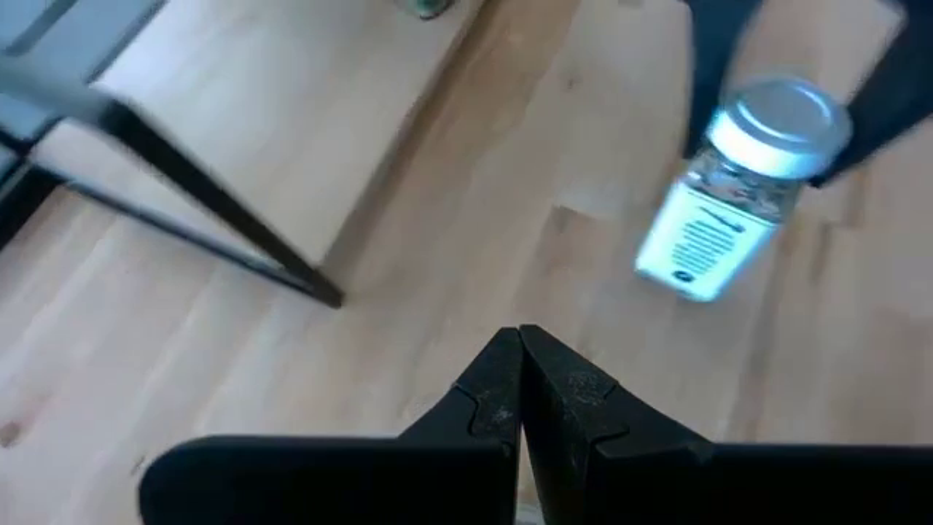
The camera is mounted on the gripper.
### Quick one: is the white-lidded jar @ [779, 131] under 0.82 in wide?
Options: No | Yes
No

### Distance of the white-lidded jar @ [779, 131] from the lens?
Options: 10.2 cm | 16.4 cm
16.4 cm

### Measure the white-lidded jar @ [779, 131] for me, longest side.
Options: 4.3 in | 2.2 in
4.3 in

